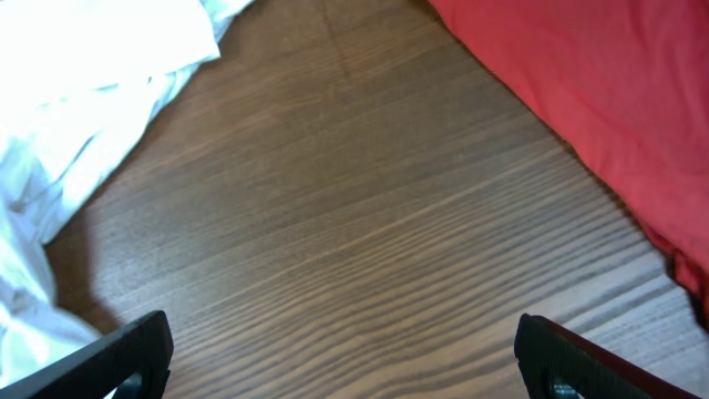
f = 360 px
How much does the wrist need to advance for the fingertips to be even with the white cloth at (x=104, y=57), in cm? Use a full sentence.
The gripper's remaining advance to be level with the white cloth at (x=104, y=57) is 26.4 centimeters.
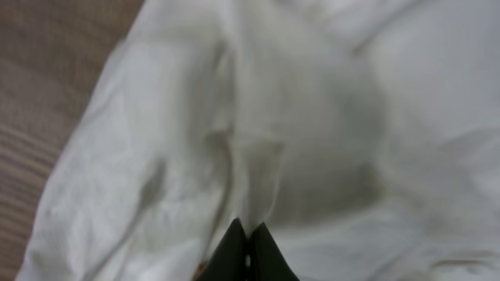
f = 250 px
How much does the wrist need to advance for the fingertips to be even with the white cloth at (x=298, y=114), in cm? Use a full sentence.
The gripper's remaining advance to be level with the white cloth at (x=298, y=114) is 4.8 centimeters.
